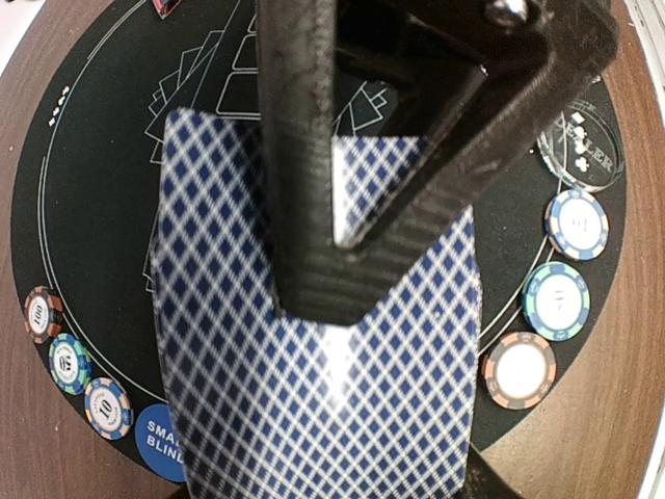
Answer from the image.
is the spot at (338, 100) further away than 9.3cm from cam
yes
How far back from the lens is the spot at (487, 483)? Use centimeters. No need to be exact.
roughly 6cm
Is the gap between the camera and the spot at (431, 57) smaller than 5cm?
no
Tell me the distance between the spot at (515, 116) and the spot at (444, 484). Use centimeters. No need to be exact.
roughly 7cm
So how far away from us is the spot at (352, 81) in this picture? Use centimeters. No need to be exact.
roughly 19cm
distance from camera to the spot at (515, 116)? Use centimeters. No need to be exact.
roughly 5cm
